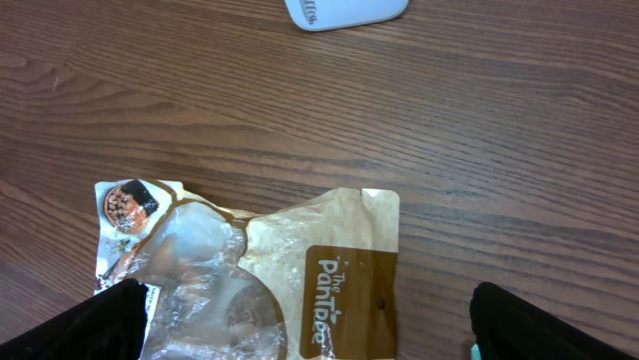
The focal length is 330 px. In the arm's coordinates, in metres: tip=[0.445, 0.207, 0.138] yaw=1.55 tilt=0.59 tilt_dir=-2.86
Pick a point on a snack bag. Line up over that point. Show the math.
Snack bag: pixel (270, 284)
Where the gripper would land: (352, 256)
Offset right in the picture: about -0.053 m
Offset up in the picture: about -0.018 m
Picture right, in the arm's axes = (cos(yaw), sin(yaw)) = (cos(1.55), sin(1.55)) = (0.021, 1.000)
Picture up, in the arm's axes = (-sin(yaw), cos(yaw)) = (-1.000, 0.021)
Move = offset right * picture right + offset up * picture up = -0.053 * (0.021, 1.000) + (-0.018) * (-1.000, 0.021) = (0.017, -0.053) m
New position = tip + move = (0.445, 0.207) + (0.017, -0.053) = (0.462, 0.154) m
Distance to move = sqrt(0.017^2 + (-0.053)^2) = 0.056 m
Lined up already (within 0.02 m)? 0.056 >= 0.02, so no
